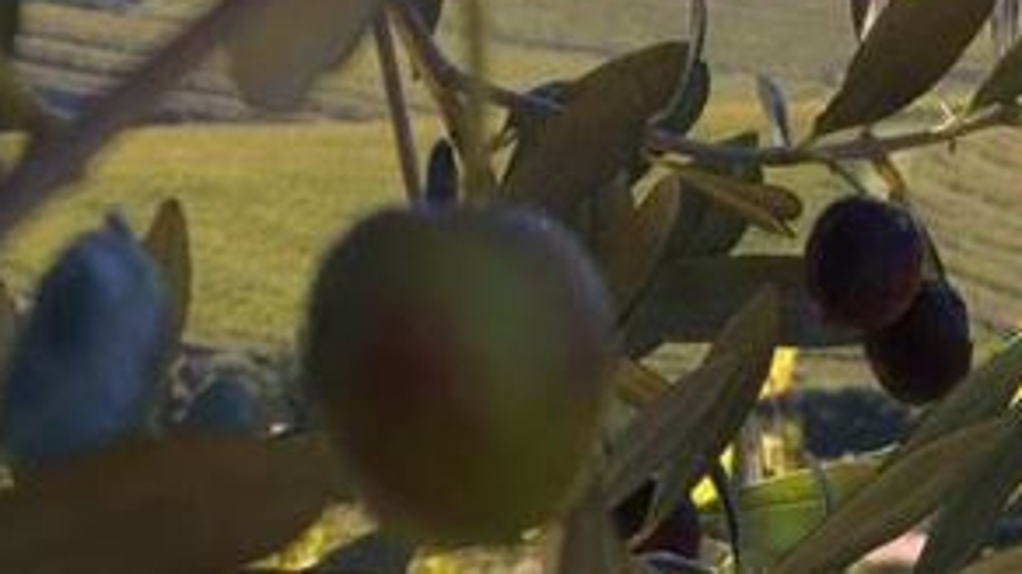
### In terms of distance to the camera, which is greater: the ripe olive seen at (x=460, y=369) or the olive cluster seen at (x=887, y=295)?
The olive cluster

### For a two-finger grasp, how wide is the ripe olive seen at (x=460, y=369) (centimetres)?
2.2 centimeters

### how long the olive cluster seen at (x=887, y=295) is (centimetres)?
3.0 centimeters

